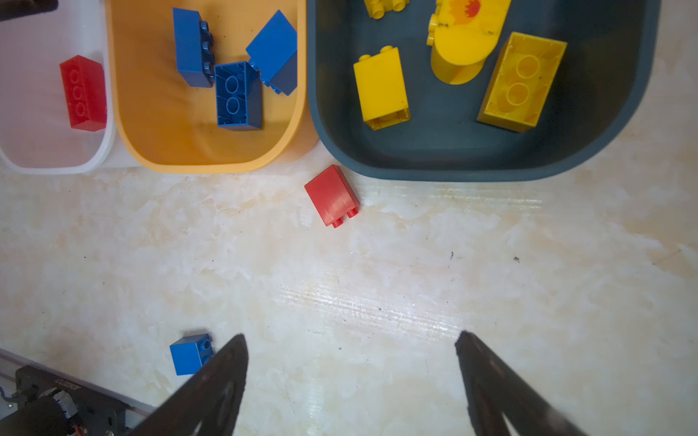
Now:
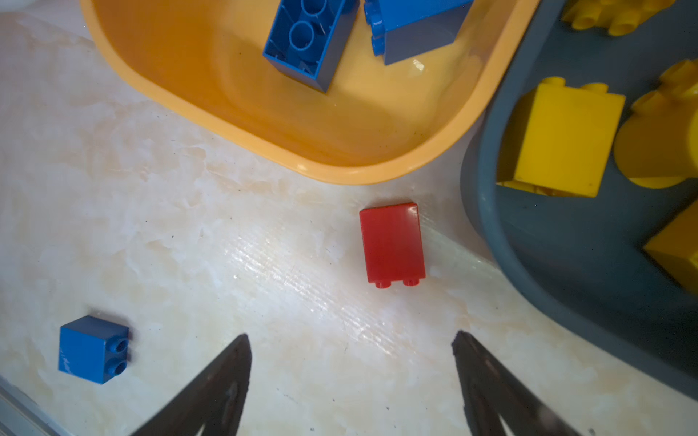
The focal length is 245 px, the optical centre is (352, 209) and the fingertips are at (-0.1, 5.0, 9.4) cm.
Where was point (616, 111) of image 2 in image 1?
[396, 56]
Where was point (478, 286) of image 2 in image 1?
[399, 197]
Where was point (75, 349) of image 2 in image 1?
[181, 356]
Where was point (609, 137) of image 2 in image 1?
[400, 72]
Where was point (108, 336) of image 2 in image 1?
[197, 340]
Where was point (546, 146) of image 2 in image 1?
[370, 94]
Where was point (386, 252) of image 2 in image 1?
[327, 202]
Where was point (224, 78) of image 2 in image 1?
[206, 150]
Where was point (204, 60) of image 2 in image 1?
[190, 144]
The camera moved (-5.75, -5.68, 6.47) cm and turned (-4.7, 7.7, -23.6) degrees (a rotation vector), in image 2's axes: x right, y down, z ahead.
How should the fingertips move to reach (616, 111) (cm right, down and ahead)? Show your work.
Match in image 1: (396, 56)
Lens distortion: small
Without the rotation = (396, 56) rotated by (4.7, -7.7, 23.6) degrees = (427, 58)
Shift in x = 427 − 616 = -189 px
Pixels from centre = 427 − 352 = 75 px
Depth = (focal length × move right − pixels from centre × move ahead) / shift = (245 × (-5.75) − 75 × 6.47) / (-189) = (-1408.75 − 485.25) / (-189) = -1894 / (-189) = 10.0 cm
Right of the camera ≈ 10.8 cm
Down from the camera ≈ -3.8 cm
Offset = (right, down, depth) − fingertips = (10.8, -3.8, 10.0) − (-0.1, 5.0, 9.4) = (10.9, -8.8, 0.6) cm
Would closing now pinch that exact spot? no
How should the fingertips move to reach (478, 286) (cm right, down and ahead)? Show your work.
Match in image 1: (399, 197)
Lens distortion: small
Without the rotation = (399, 197) rotated by (4.7, -7.7, 23.6) degrees = (371, 191)
Shift in x = 371 − 478 = -107 px
Pixels from centre = 371 − 352 = 19 px
Depth = (focal length × move right − pixels from centre × move ahead) / shift = (245 × (-5.75) − 19 × 6.47) / (-107) = (-1408.75 − 122.93) / (-107) = -1531.68 / (-107) = 14.3 cm
Right of the camera ≈ 7.4 cm
Down from the camera ≈ 4.2 cm
Offset = (right, down, depth) − fingertips = (7.4, 4.2, 14.3) − (-0.1, 5.0, 9.4) = (7.5, -0.8, 4.9) cm
Would closing now pinch that exact spot? no
